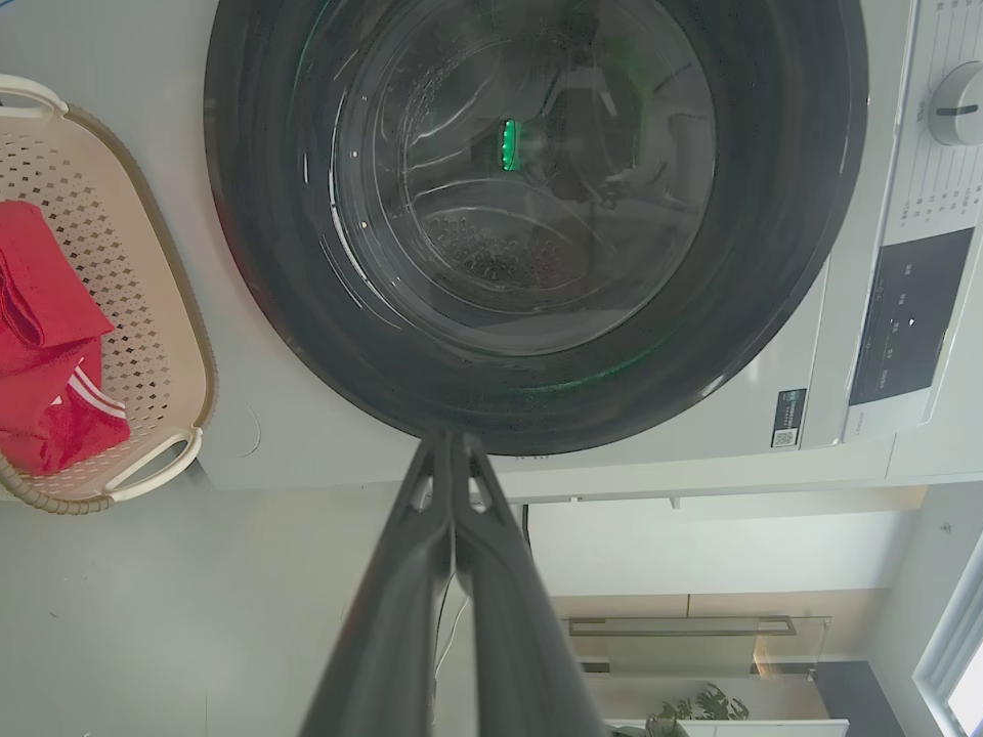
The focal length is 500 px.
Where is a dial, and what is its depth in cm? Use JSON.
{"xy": [973, 89], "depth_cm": 32.5}
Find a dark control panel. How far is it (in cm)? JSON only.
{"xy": [907, 317], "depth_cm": 42.6}
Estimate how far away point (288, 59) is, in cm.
35.5
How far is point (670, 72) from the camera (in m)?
0.36
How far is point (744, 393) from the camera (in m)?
0.47
